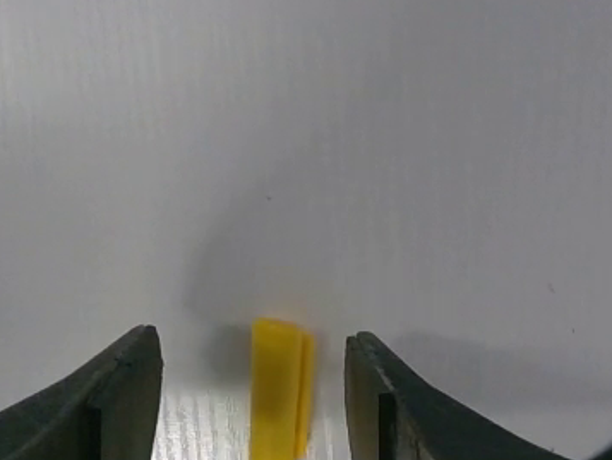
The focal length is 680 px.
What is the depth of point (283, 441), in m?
0.161
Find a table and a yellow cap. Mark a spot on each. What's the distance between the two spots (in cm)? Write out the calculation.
Table: at (576, 24), depth ≈ 14.8 cm
Yellow cap: at (280, 400), depth ≈ 16.0 cm
Gap across the image ≈ 10.7 cm
Depth gap = 16.0 - 14.8 = 1.2 cm
Distance = √(gap across the image² + depth gap²) = √(10.7² + 1.2²) = 10.8 cm
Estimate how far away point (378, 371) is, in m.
0.112
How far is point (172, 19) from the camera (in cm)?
15.4
